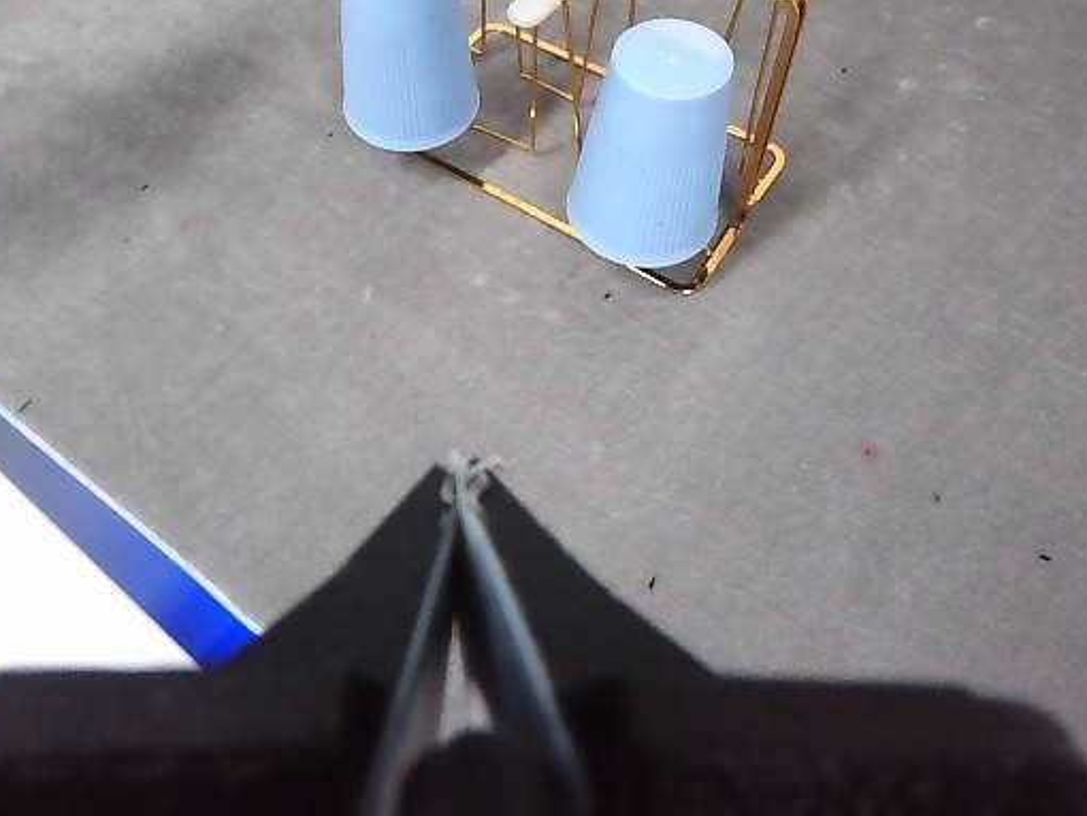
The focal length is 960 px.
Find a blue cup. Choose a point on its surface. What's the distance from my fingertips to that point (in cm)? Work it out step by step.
Where the fingertips would meet: at (468, 486), depth ≈ 13.4 cm
Blue cup: at (412, 96), depth ≈ 50.5 cm
Ahead = object depth − fingertip depth = 50.5 − 13.4 = 37.1 cm
Right of the fingertips ≈ -3.0 cm
Down from the fingertips ≈ -13.4 cm
Distance = √(ahead² + right² + down²) = √(37.1² + (-3.0)² + (-13.4)²) = 39.6 cm
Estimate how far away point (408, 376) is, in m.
0.525
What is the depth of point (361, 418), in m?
0.513
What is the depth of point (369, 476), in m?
0.496
